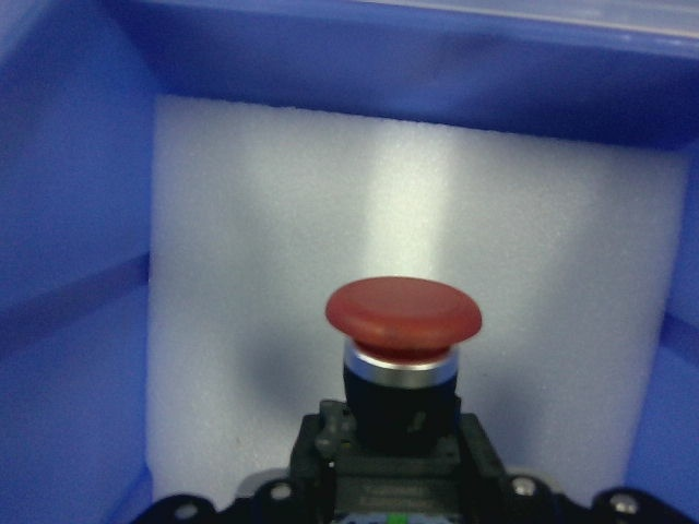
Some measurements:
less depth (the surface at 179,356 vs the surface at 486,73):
surface at 486,73
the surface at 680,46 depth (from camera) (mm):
121
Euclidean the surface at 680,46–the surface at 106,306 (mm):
168
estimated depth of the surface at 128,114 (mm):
148
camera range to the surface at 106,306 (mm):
151
